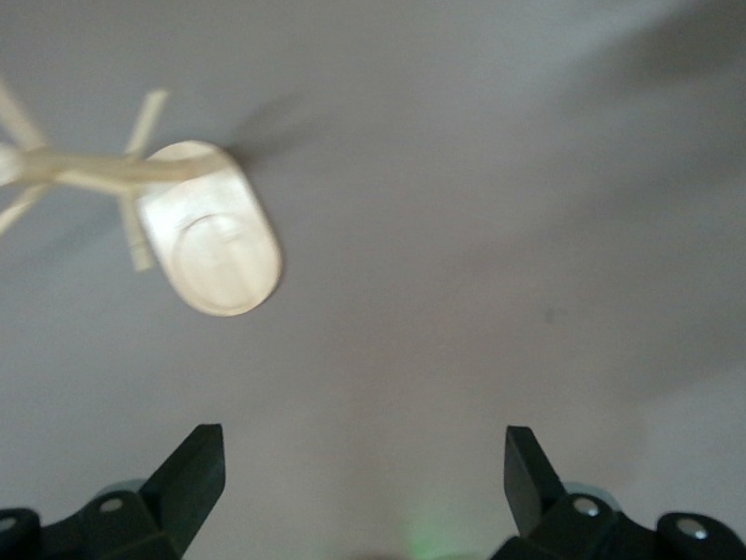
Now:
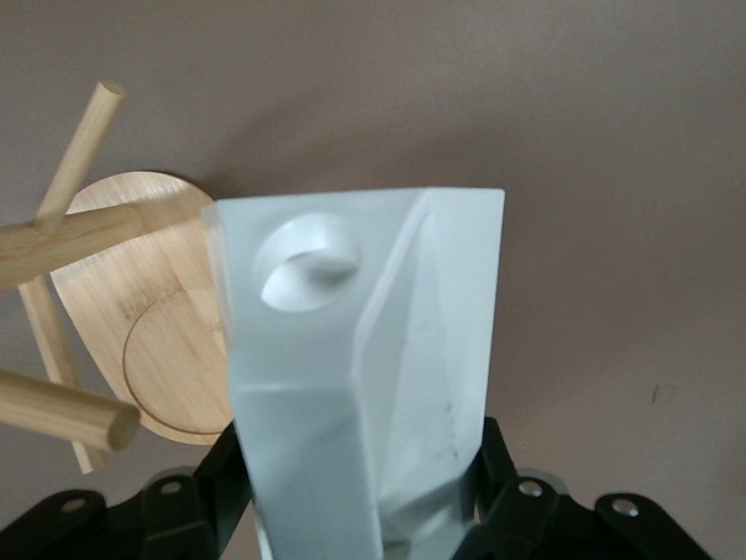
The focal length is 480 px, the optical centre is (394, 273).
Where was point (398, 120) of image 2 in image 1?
[347, 110]
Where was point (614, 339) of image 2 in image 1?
[511, 270]
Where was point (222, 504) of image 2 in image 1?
on the gripper
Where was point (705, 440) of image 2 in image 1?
[596, 359]
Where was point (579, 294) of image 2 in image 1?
[482, 235]
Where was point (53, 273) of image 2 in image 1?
[140, 201]
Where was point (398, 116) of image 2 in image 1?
[347, 108]
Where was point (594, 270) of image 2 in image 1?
[493, 217]
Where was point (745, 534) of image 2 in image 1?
[636, 443]
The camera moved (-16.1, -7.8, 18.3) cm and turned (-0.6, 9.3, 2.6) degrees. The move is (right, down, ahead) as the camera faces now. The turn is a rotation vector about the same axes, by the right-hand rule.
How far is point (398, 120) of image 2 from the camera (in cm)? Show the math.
In image 1: (347, 110)
Lens distortion: small
With the camera's turn undone = (347, 110) rotated by (0.6, -9.3, -2.6) degrees = (258, 103)
Shift in x = 258 - 398 = -140 px
Pixels from centre = 258 - 394 = -136 px
Depth = (focal length · move right - pixels from centre · move ahead) / shift = (480 · (-16.1) - (-136) · 18.3) / (-140) = (-7728 - (-2488.8)) / (-140) = -5239.2 / (-140) = 37.4 cm
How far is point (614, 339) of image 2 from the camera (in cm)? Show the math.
In image 1: (511, 270)
Lens distortion: small
With the camera's turn undone = (511, 270) rotated by (0.6, -9.3, -2.6) degrees = (431, 262)
Shift in x = 431 - 614 = -183 px
Pixels from centre = 431 - 394 = 37 px
Depth = (focal length · move right - pixels from centre · move ahead) / shift = (480 · (-16.1) - 37 · 18.3) / (-183) = (-7728 - 677.1) / (-183) = -8405.1 / (-183) = 45.9 cm
